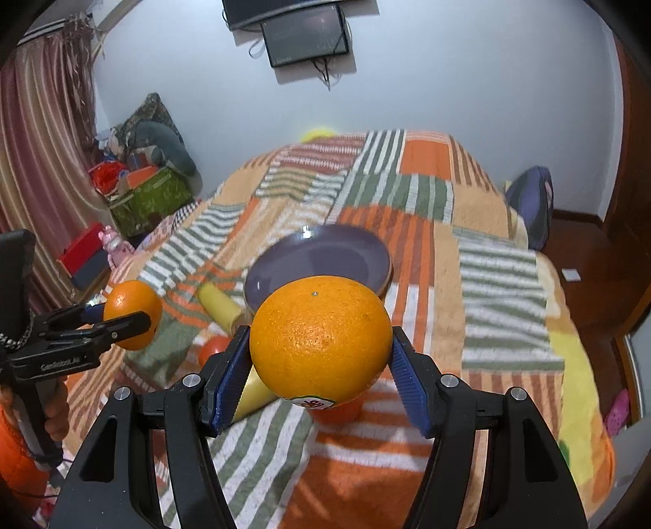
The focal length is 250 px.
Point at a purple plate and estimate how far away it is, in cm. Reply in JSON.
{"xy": [342, 250], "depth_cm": 34.8}
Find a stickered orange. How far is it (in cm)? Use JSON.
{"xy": [322, 335], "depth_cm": 9.0}
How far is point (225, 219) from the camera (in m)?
0.512
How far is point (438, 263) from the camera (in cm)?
29.4
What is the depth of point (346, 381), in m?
0.087
